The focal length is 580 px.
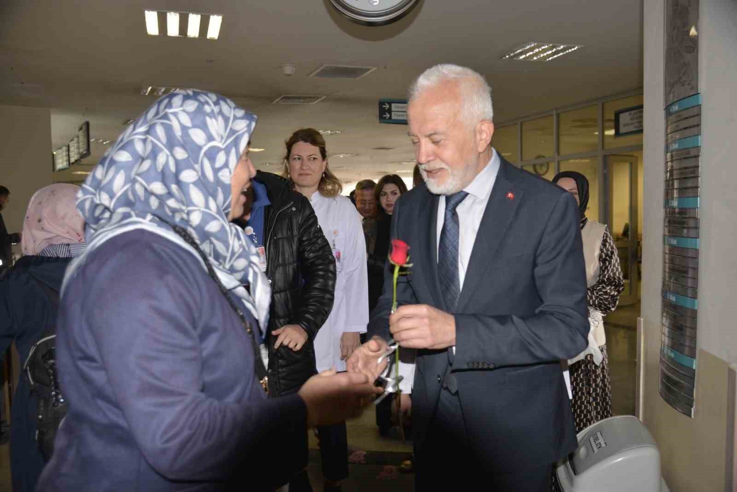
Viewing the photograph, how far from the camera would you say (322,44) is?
6934 mm

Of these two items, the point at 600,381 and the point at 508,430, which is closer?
the point at 508,430

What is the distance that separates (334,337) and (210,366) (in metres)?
2.27

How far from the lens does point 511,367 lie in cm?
172

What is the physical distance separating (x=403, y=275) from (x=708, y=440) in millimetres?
1339

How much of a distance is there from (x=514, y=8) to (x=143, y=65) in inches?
194

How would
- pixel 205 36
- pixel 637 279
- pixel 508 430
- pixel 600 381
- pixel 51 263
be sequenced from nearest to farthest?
pixel 508 430 < pixel 51 263 < pixel 600 381 < pixel 205 36 < pixel 637 279

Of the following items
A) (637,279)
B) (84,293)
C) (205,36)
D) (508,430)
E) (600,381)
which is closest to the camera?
(84,293)

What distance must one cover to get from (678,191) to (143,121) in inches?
81.1

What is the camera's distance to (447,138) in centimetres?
177

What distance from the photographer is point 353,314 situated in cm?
353

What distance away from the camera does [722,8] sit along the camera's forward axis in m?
2.10

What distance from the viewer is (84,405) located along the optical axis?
1.18 metres

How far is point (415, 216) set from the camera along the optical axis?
201cm

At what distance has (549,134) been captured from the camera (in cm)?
1199

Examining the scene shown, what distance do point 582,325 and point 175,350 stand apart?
1.11 meters

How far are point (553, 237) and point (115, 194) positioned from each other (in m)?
1.16

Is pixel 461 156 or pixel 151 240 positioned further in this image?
pixel 461 156

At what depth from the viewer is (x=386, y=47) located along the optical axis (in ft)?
23.1

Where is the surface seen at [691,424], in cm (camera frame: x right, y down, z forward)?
(130, 72, 233)

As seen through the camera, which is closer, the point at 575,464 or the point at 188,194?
the point at 188,194

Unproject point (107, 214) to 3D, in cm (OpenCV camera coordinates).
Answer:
(-58, -7, 129)

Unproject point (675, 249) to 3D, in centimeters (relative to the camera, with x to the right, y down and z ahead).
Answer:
(126, 2, 237)
